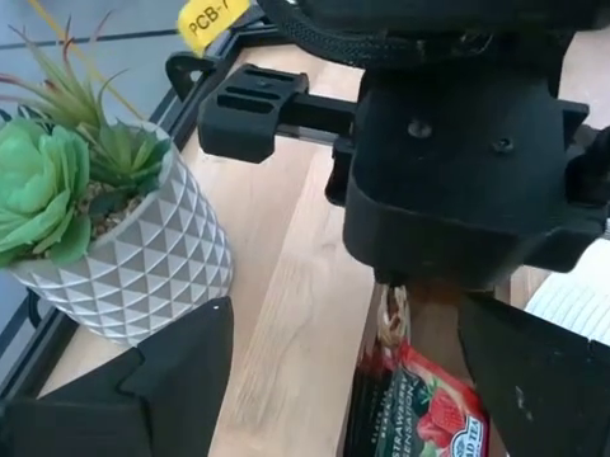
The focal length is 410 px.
### Estimate how far from the lens the spot at column 300, row 241 is. [millimeters] Reply in plain English.
About 348 millimetres from the camera.

### Is it the spot at column 118, row 216 or the spot at column 589, row 62 that's farther from the camera? Reply in plain English.
The spot at column 589, row 62.

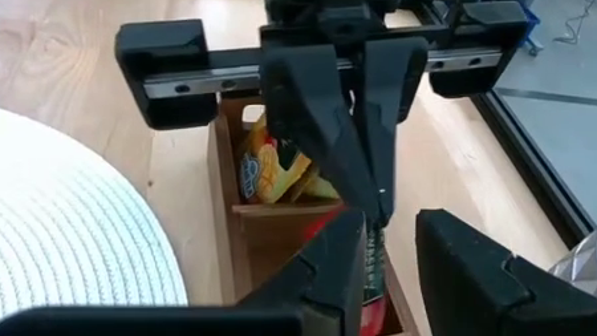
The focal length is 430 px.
### Estimate how far from the lens the spot at column 411, row 202 is. [millimeters] Reply in plain English.
About 312 millimetres from the camera.

### Is it the spot at column 450, row 327 or the spot at column 284, row 13 that's farther from the camera? Reply in plain English.
The spot at column 284, row 13.

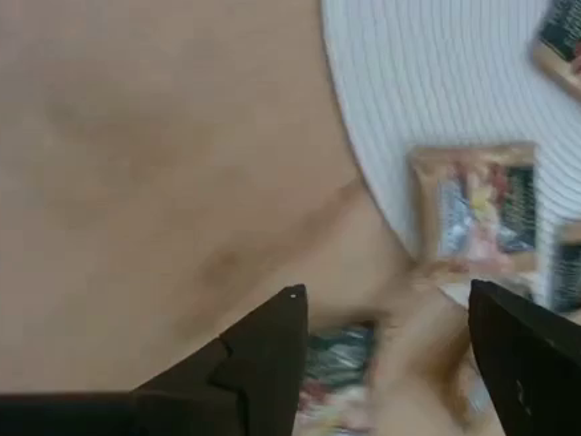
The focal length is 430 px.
### Estimate how far from the lens the spot at column 489, row 261 is. [millimeters] Reply in plain English.
About 192 millimetres from the camera.

### Is it the spot at column 154, row 328 or the spot at column 351, row 291 that's farther from the camera? Reply in plain English.
The spot at column 351, row 291.

